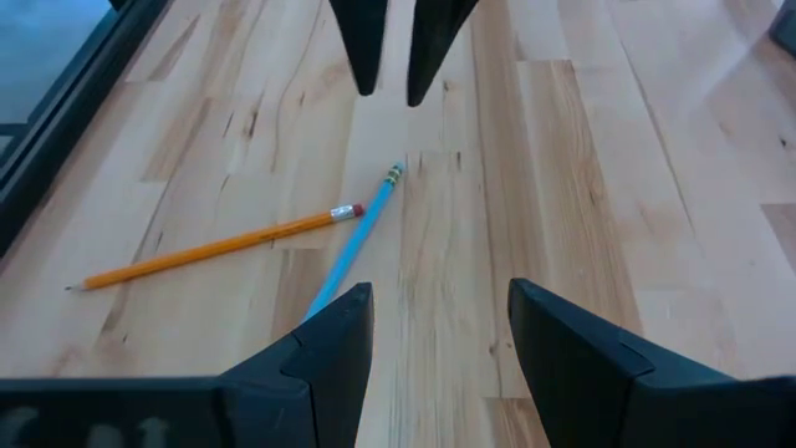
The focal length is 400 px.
Q: Need to know: does aligning with the orange pencil at <341, 213> require a leftward move of the jaws?
A: yes
Q: Need to know: does aligning with the light blue pencil at <374, 209> require a leftward move of the jaws?
A: yes
Q: Please report the distance between the lens and the orange pencil at <341, 213>. Round it.
A: About 26 centimetres from the camera.
